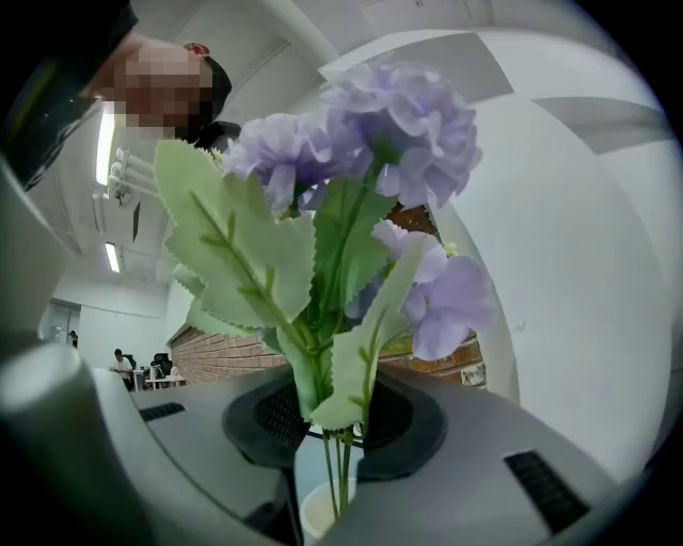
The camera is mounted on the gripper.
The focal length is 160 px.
From the viewpoint of this photo, the spot at (x=249, y=351) is 76.0 cm away.
The range from the camera to the spot at (x=288, y=284) is 6.6 cm.
The camera is separated from the spot at (x=446, y=376) by 32.5 cm.
